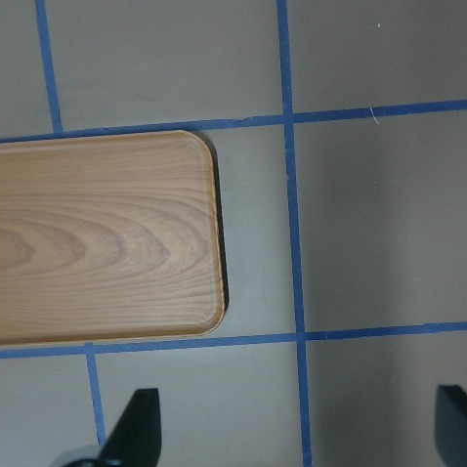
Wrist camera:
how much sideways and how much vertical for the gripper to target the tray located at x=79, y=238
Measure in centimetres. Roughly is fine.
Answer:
21cm left, 2cm up.
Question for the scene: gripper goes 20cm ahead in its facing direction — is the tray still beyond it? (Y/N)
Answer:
Y.
